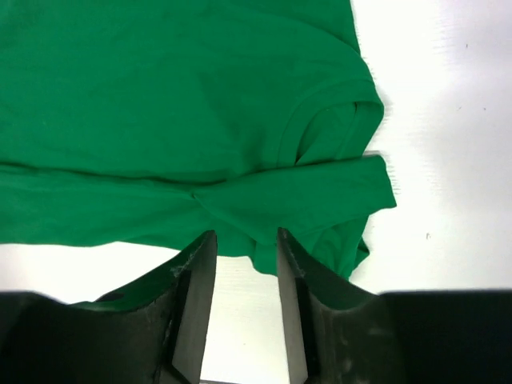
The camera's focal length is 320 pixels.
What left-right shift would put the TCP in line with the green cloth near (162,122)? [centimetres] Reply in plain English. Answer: Taken left-right from the claw, the green cloth is located 9.1 cm to the left.
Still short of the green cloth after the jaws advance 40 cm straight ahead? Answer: nope
